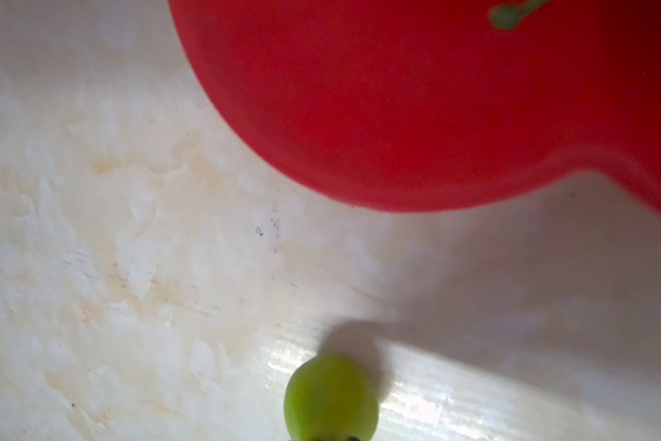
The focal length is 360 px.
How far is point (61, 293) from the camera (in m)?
0.19
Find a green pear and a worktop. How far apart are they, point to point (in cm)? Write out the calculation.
Green pear: pixel (330, 399), depth ≈ 10.8 cm
Worktop: pixel (45, 229), depth ≈ 18.6 cm
Offset across the image ≈ 15.6 cm
Depth offset = 18.6 - 10.8 = 7.8 cm
Straight-line distance = √(offset across the image² + depth offset²) = √(15.6² + 7.8²) = 17.4 cm
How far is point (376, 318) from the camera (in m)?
0.12
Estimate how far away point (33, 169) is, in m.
0.18
